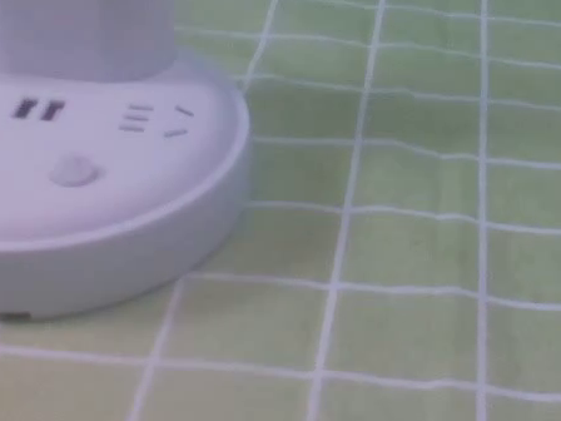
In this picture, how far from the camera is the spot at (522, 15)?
Around 497 millimeters
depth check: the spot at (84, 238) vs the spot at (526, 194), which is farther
The spot at (526, 194)
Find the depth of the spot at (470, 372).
Around 331 millimeters
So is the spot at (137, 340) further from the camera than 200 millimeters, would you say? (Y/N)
Y
